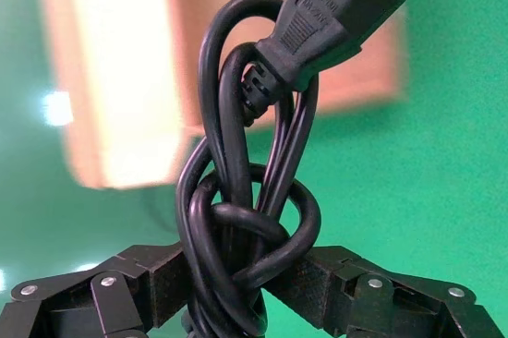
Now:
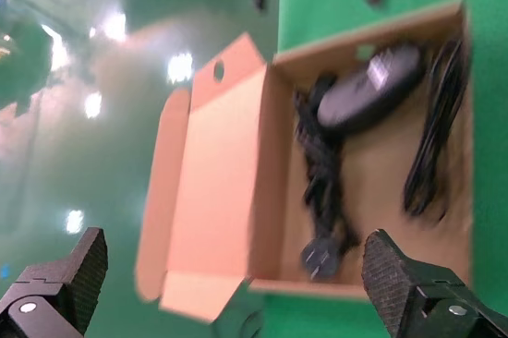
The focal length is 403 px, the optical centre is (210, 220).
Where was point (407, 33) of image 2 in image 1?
out of view
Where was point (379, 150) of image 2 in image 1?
out of view
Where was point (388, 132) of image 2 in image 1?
out of view
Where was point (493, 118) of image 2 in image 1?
out of view
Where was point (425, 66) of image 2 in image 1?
out of view
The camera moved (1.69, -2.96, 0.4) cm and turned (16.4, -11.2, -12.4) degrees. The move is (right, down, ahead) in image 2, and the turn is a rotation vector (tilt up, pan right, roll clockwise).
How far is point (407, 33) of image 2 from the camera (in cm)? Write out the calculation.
In image 1: out of view, so can't triangulate
Depth ~ 31.8 cm
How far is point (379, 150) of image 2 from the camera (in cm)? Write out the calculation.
In image 1: out of view, so can't triangulate
Depth ~ 37.0 cm
